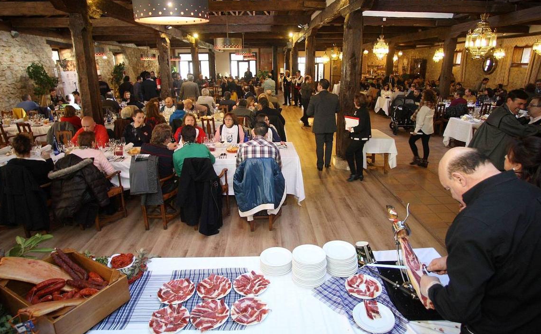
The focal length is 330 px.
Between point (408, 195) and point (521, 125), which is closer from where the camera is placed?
point (521, 125)

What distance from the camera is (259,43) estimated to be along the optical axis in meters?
20.2

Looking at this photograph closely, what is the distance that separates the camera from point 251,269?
1823 millimetres

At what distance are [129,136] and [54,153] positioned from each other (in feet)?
3.18

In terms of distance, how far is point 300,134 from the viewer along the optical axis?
341 inches

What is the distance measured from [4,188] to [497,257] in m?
4.20

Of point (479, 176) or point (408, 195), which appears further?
point (408, 195)

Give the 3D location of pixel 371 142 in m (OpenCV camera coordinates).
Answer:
(1.69, -0.41, 5.43)

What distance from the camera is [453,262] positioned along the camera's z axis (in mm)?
1100

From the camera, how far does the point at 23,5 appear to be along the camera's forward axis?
24.6ft

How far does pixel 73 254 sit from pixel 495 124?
4236 millimetres

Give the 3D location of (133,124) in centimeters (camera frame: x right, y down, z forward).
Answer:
(-211, -66, 506)

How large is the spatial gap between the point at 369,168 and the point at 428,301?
4758mm

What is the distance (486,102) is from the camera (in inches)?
326

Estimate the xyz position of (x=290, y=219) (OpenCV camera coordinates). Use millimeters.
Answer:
(252, 663, 4094)

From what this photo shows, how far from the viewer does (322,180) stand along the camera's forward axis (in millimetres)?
5366

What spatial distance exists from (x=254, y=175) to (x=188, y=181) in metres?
0.70

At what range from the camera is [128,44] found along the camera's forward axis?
17.6m

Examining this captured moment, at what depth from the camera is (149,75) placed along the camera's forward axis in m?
12.5

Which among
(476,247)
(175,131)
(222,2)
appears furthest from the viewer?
(222,2)

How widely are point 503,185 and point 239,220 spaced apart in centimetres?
327

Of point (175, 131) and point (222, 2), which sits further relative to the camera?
point (222, 2)

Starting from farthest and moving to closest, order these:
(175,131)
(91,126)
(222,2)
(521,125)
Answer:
(222,2)
(175,131)
(91,126)
(521,125)
